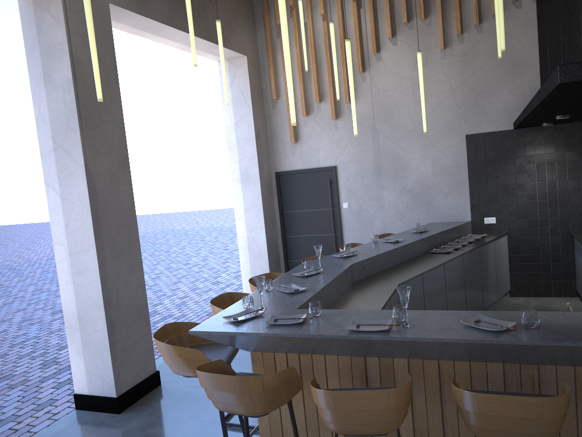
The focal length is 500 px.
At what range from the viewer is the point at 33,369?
6.20 metres

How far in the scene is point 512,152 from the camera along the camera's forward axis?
6787 millimetres

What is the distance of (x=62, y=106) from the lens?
4.43 m

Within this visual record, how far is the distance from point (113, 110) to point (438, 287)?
12.2ft

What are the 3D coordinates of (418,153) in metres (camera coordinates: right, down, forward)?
(1.83, -0.94, 7.25)

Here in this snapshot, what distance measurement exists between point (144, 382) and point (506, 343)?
12.0 feet

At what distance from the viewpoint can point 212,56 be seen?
24.2 feet

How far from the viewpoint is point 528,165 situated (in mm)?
6734

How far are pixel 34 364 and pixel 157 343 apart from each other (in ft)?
13.1

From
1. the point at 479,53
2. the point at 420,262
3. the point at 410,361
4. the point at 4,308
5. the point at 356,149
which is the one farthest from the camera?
the point at 4,308

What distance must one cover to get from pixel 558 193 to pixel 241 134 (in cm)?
453

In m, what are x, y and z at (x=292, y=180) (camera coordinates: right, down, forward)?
(0.03, -0.61, 8.00)

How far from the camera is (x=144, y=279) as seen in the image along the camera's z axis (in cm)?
508

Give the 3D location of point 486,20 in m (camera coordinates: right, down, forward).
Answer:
(2.61, -2.64, 6.71)

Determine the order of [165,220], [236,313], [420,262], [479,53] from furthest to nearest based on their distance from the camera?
1. [165,220]
2. [479,53]
3. [420,262]
4. [236,313]

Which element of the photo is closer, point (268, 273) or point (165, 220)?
point (268, 273)

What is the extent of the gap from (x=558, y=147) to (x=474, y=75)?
1.45 metres

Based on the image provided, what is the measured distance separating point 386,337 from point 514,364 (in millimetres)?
701

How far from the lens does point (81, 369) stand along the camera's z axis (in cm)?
474

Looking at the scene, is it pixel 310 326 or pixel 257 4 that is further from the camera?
pixel 257 4

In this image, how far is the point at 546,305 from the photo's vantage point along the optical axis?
21.4ft

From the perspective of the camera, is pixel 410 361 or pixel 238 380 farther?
pixel 410 361

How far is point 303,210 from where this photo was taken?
8.00 meters
